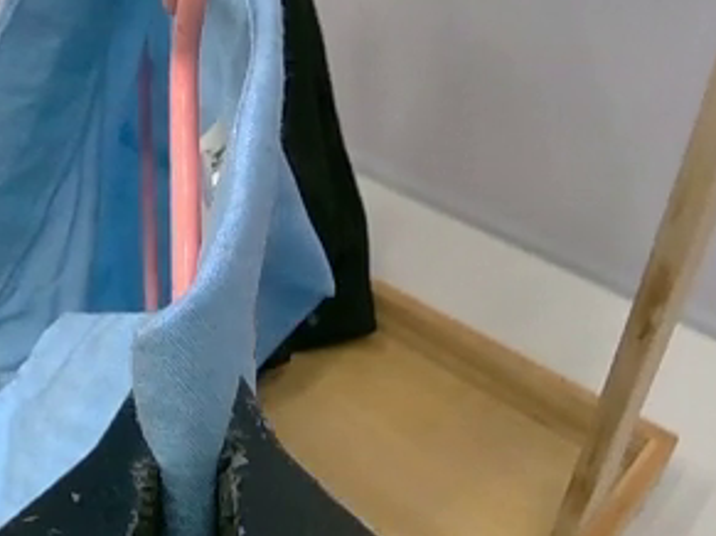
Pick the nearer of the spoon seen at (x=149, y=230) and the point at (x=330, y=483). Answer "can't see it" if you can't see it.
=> can't see it
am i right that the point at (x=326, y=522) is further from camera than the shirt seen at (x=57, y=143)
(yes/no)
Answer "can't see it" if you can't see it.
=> No
